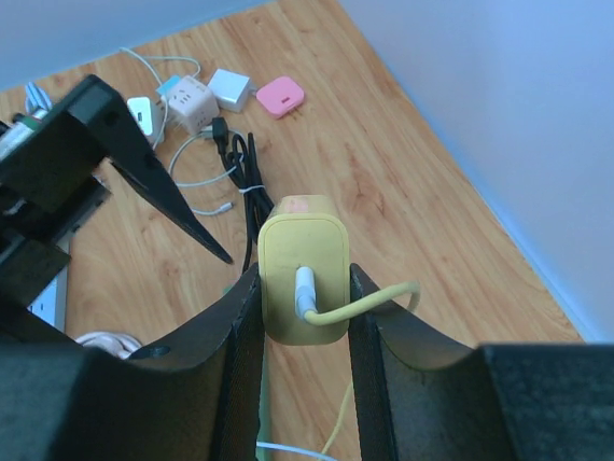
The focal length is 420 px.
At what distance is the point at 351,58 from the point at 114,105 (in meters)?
0.578

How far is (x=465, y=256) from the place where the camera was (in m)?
0.551

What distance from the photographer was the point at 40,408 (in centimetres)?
3.2

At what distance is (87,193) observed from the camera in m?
0.246

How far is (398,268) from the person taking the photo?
54.7 cm

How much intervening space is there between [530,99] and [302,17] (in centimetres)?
44.9

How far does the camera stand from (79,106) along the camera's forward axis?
17.8 centimetres

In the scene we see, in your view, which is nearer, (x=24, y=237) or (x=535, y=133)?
(x=24, y=237)

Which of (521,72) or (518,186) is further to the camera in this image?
(518,186)

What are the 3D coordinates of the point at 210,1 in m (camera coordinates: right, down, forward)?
(-0.180, -0.427, 0.762)

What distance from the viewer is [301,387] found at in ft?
1.619

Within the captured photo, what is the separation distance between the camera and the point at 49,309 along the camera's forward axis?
505mm

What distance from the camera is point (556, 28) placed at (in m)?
0.375

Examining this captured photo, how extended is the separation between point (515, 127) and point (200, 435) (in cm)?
51.2

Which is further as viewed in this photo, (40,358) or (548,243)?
(548,243)

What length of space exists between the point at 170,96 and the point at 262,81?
0.510ft

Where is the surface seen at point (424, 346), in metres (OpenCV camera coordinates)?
(0.021, 0.021, 0.076)
